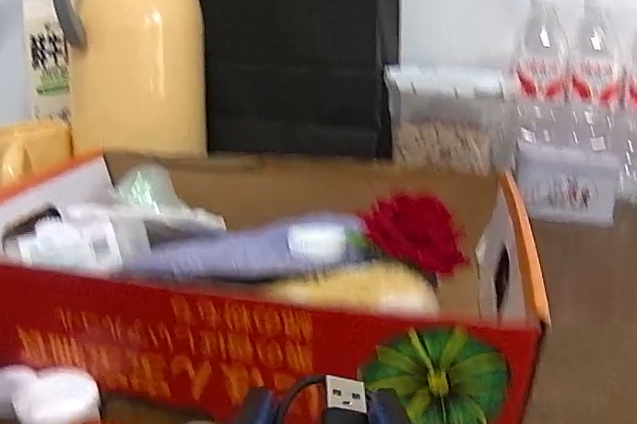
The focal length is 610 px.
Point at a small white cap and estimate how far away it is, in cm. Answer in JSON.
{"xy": [62, 397], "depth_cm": 25.2}
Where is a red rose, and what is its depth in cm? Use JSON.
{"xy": [413, 229], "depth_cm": 28.6}
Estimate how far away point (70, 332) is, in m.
0.26
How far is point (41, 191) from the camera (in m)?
0.40
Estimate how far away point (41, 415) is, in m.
0.24
